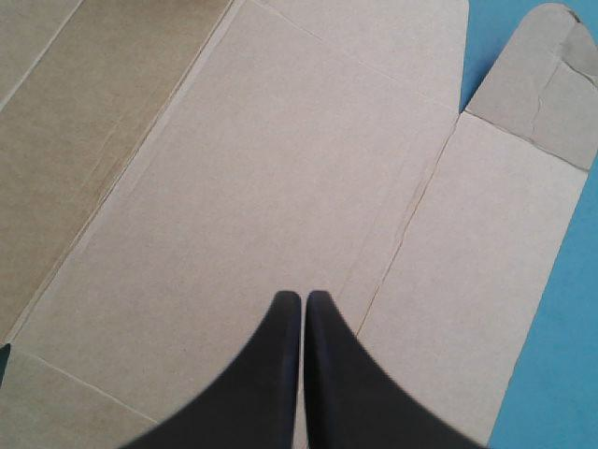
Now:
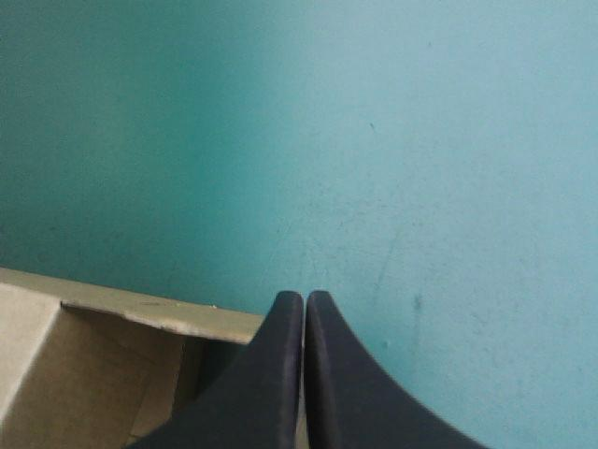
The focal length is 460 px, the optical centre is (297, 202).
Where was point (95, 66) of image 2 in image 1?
out of view
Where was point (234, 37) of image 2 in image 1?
out of view
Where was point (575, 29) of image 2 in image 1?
out of view
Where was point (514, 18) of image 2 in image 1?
out of view
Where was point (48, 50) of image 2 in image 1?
out of view
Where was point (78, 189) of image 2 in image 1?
out of view
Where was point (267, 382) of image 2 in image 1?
on the gripper
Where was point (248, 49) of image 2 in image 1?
out of view
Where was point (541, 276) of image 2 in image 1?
out of view
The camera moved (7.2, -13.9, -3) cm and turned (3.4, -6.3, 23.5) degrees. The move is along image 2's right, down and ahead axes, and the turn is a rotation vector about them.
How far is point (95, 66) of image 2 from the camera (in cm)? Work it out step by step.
Same point in image 1: out of view, so can't triangulate
Depth by eye ≈ 44.4 cm
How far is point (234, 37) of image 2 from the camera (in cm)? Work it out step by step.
Same point in image 1: out of view, so can't triangulate
Depth by eye ≈ 43.2 cm
